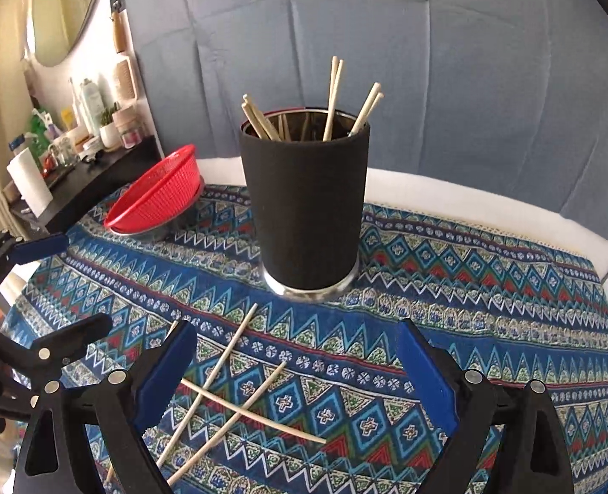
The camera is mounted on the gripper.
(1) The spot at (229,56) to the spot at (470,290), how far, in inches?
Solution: about 20.2in
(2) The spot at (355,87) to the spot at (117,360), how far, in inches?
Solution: about 19.1in
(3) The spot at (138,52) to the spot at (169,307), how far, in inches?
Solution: about 22.0in
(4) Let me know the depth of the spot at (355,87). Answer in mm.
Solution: about 349mm
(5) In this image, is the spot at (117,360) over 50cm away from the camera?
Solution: no
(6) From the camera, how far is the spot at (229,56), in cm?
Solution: about 36.1cm
